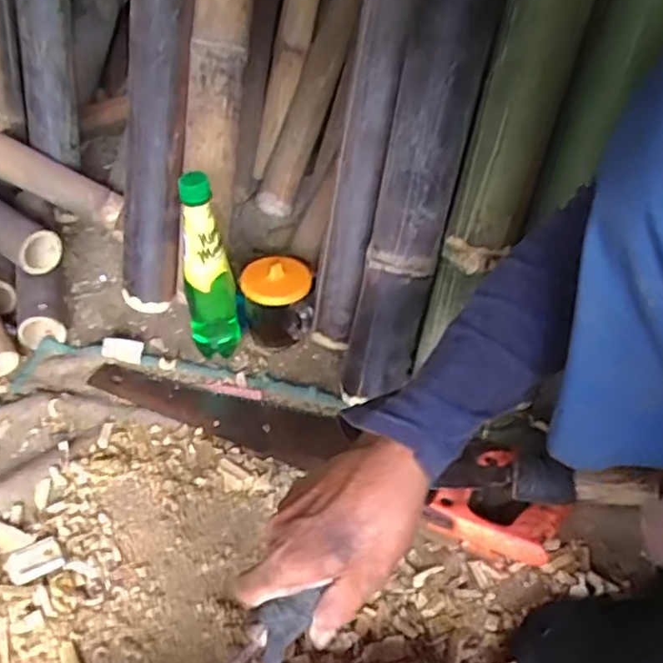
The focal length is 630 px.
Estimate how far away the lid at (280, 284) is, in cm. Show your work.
Opposite edges: (239, 281), (313, 281)
Real size ≈ 8.3 cm
Size in pixels = 313 − 239 = 74 px
Distance = focal length × real size / size in pixels = 630 × 8.3 / 74 = 70.7 cm
